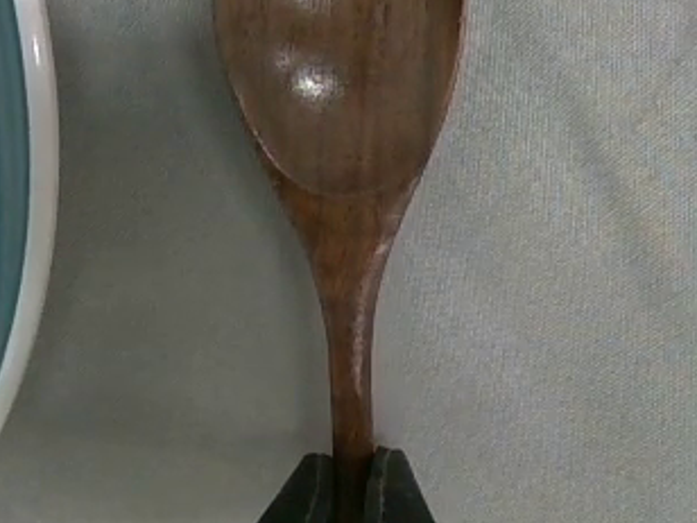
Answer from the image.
**Question:** What's the camera's distance to the point at (x=336, y=478) in mm? Roughly is fine. Digits only.
**Answer:** 125

**Question:** how much farther is the point at (x=175, y=166) compared to the point at (x=347, y=37)
Report lengths in mm. Roughly is fine. Digits only.
**Answer:** 21

**Question:** From where this photo was taken, how far away is the point at (x=435, y=356) in mm? Roughly is fine. Digits only.
**Answer:** 154

